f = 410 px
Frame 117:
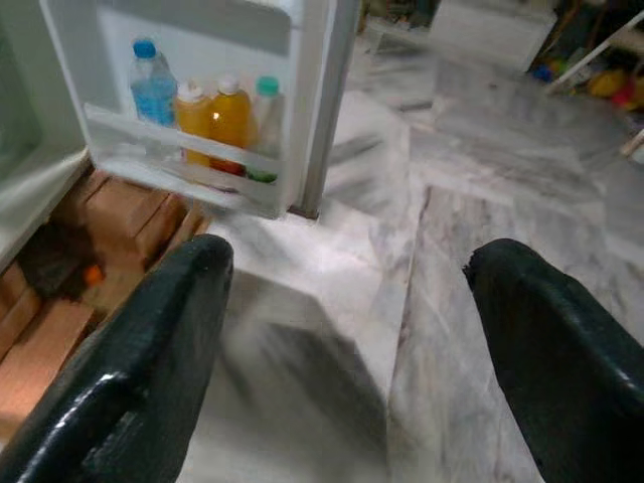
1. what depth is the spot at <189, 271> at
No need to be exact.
3 inches
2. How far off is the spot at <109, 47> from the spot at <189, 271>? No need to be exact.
25 inches
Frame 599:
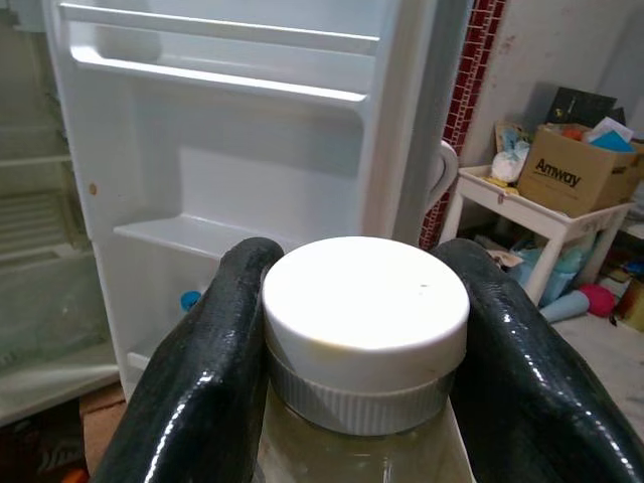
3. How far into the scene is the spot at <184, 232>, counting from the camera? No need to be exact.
20 inches
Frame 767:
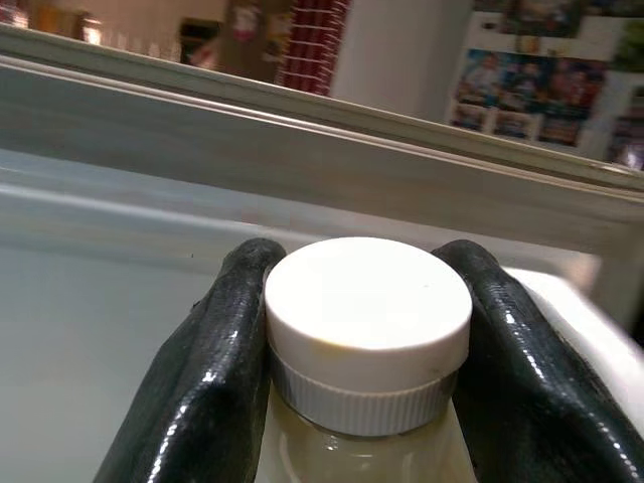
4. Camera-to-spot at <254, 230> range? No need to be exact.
7 inches
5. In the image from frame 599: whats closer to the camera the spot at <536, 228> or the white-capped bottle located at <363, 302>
the white-capped bottle located at <363, 302>
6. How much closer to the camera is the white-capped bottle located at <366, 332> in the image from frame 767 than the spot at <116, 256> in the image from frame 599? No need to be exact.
19 inches
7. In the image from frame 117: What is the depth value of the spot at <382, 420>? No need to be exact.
33 inches
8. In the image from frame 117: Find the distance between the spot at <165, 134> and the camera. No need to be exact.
23 inches
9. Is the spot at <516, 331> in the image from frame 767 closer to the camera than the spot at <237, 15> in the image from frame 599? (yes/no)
yes
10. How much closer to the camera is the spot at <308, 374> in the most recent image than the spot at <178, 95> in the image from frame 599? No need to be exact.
16 inches
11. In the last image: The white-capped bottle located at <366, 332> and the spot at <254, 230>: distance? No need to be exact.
4 inches
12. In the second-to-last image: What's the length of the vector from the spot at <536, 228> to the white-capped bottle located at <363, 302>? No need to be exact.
58 inches
